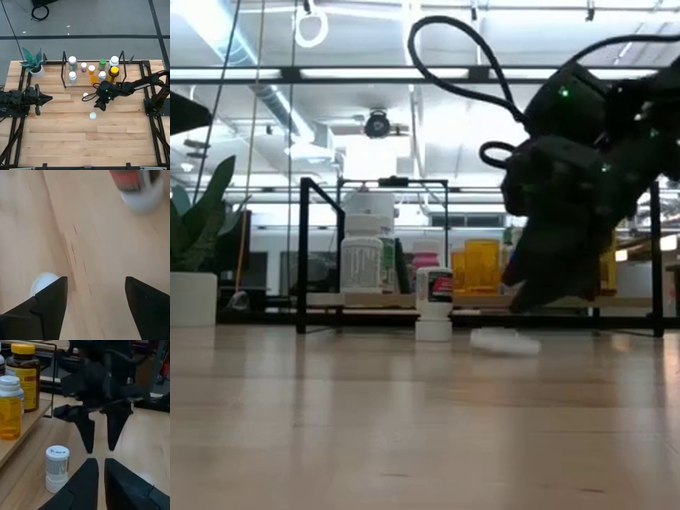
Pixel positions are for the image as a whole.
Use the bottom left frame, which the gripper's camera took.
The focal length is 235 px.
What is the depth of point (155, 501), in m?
0.066
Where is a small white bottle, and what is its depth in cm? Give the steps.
Position in the image: (57, 466)
Endpoints: (46, 469), (67, 469)
Span in pixels = 67 - 46 = 21 px
Actual span: about 3.2 cm
Depth = focal length * actual span / span in pixels = 235 * 3.2 / 21 = 35.8 cm
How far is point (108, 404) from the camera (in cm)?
36.6
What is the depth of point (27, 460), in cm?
42.9
